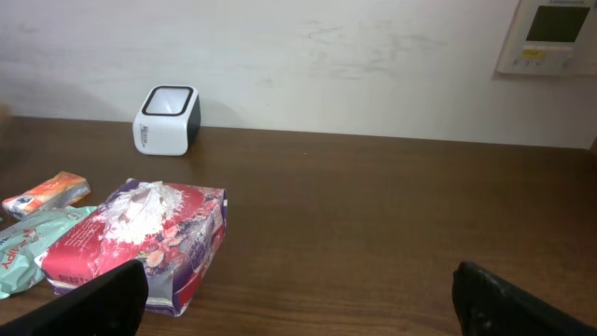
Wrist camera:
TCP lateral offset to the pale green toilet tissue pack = left: 25.8 centimetres
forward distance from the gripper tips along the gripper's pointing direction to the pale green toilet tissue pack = 16.0 centimetres
